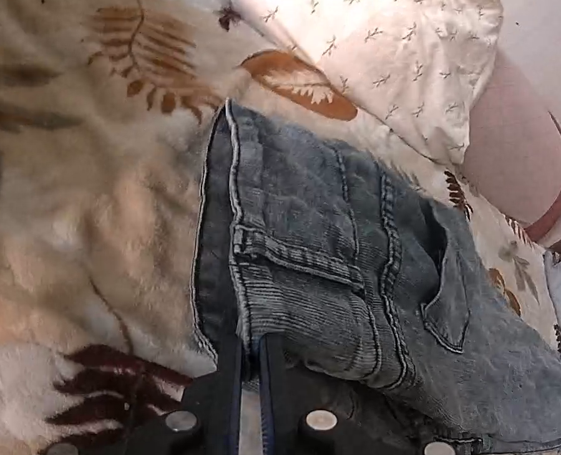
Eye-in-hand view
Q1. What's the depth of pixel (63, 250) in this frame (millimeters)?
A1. Approx. 150 mm.

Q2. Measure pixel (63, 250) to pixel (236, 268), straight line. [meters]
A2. Approx. 0.080 m.

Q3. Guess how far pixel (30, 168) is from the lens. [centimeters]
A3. Approx. 16.0 cm.

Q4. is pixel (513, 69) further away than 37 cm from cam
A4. Yes.

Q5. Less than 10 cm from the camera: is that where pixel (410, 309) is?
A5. No.

